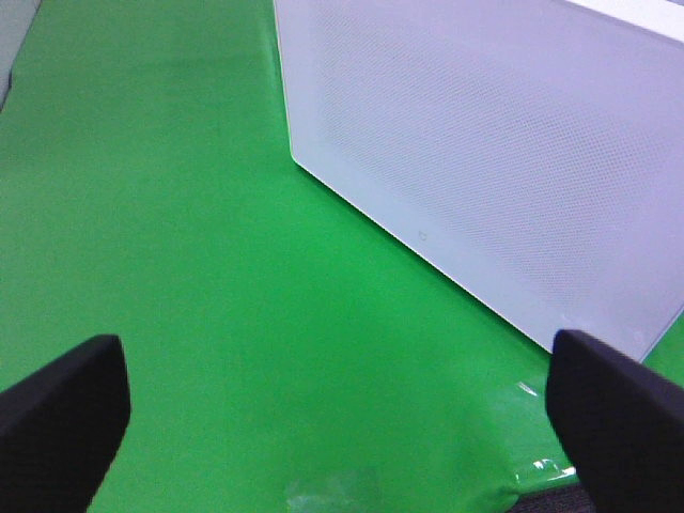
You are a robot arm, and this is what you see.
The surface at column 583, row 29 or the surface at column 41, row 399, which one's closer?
The surface at column 41, row 399.

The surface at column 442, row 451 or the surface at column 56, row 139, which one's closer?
The surface at column 442, row 451.

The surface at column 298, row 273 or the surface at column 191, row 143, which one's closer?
The surface at column 298, row 273.

